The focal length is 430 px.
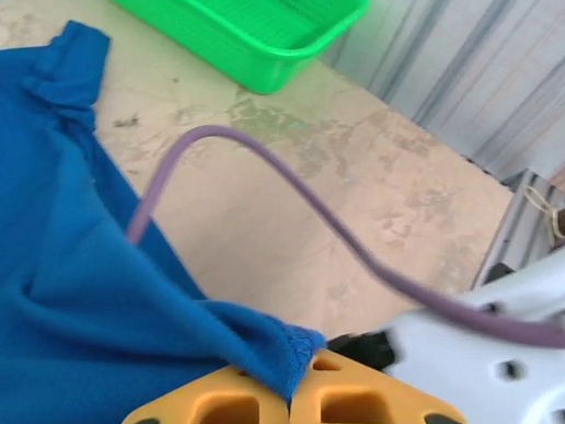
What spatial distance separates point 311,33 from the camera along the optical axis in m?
0.691

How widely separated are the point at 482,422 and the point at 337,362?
7.9 cm

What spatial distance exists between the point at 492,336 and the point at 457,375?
1.7 cm

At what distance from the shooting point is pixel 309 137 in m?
0.567

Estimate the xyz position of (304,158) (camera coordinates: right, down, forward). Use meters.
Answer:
(0.029, -0.068, 0.544)

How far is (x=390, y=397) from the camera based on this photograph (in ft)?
0.225

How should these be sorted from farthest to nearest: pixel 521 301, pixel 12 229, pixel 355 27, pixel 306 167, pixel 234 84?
pixel 355 27
pixel 234 84
pixel 306 167
pixel 12 229
pixel 521 301

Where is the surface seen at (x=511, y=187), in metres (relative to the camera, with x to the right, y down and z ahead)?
(0.347, -0.037, 0.640)

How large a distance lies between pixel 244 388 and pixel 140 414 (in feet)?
0.056

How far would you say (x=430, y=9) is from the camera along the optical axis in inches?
23.74

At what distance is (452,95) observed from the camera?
65.7 centimetres

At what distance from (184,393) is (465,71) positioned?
2.188ft

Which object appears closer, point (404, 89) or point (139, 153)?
point (139, 153)

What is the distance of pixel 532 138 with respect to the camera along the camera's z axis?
62.2 cm

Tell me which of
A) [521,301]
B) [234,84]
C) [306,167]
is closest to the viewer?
[521,301]

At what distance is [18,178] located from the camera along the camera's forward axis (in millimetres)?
407

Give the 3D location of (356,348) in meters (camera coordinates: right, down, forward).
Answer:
(0.028, 0.051, 0.160)

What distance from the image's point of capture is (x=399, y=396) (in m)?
0.069

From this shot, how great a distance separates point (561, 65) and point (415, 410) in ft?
2.083

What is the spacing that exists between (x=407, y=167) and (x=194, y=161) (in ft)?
0.948

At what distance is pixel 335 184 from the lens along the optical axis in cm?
53.2

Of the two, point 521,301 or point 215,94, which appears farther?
point 215,94
